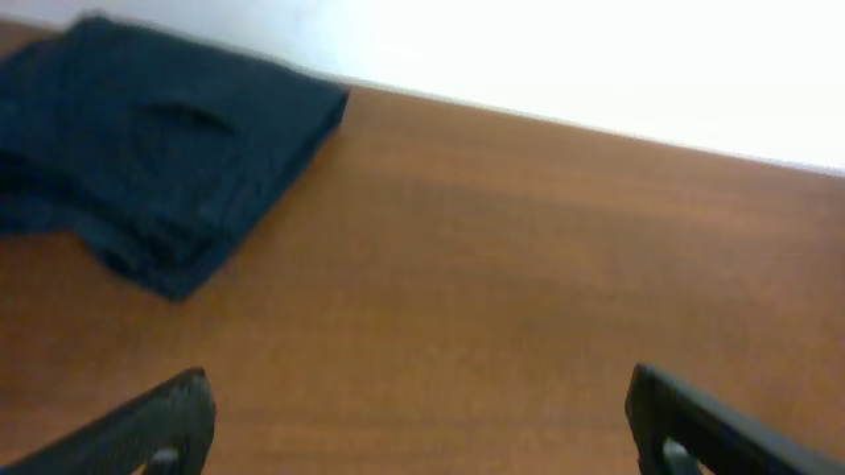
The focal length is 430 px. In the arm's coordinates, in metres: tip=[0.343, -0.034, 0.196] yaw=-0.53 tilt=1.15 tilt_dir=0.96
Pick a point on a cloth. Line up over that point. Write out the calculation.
Cloth: pixel (165, 131)
Going straight down, the gripper lands: below the picture
Error right in the picture ≈ -0.190 m
Error up in the picture ≈ 0.259 m
Picture right, in the arm's axes = (cos(yaw), sin(yaw)) = (cos(-0.53), sin(-0.53)) = (0.863, -0.506)
Picture up, in the arm's axes = (-sin(yaw), cos(yaw)) = (0.506, 0.863)
Move = error right · picture right + error up · picture up = -0.190 · (0.863, -0.506) + 0.259 · (0.506, 0.863) = (-0.033, 0.320) m
New position = tip + move = (0.343, -0.034) + (-0.033, 0.320) = (0.310, 0.286) m
Length of the move = √((-0.033)² + 0.320²) = 0.322 m
Lined up to begin with (within 0.02 m)? 0.322 ≥ 0.02, so no
